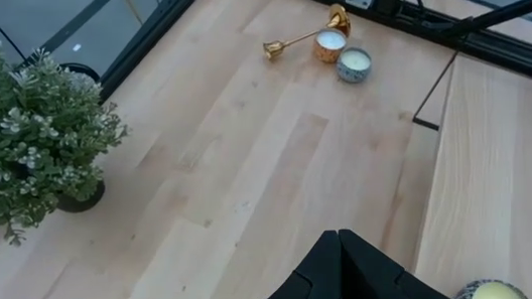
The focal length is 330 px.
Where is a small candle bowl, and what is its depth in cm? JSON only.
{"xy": [354, 61], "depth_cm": 58.9}
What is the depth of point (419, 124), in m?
0.577
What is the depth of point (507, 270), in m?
0.319
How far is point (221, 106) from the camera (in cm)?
54.7
